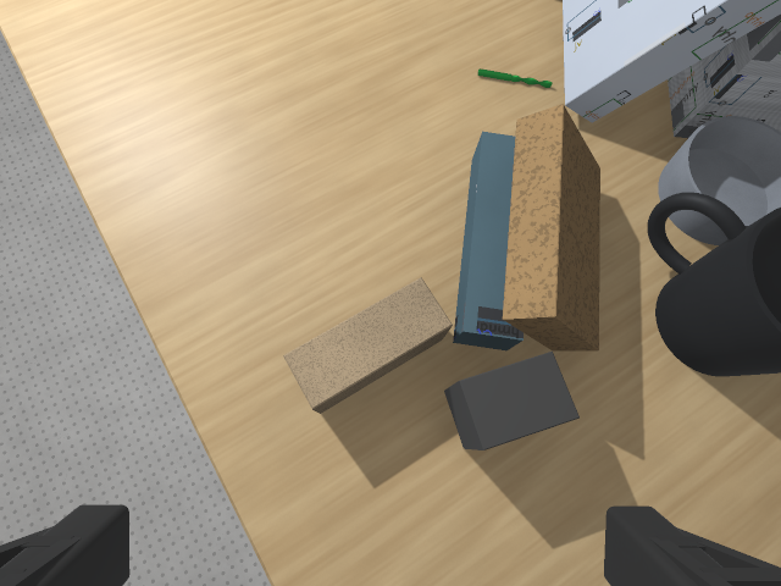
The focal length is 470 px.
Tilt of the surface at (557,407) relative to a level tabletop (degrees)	0 degrees
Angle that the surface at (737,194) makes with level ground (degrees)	0 degrees
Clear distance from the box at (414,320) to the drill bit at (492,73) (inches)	7.5 inches
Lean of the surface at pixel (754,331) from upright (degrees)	3 degrees
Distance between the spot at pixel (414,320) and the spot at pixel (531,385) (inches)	2.8 inches
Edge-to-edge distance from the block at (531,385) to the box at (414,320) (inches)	1.1 inches
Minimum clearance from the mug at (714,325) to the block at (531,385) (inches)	3.6 inches
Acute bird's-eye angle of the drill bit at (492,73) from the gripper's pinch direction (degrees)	10 degrees
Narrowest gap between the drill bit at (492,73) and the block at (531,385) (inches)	8.7 inches
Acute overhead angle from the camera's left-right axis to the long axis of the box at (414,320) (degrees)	31 degrees
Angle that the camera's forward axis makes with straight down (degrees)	18 degrees
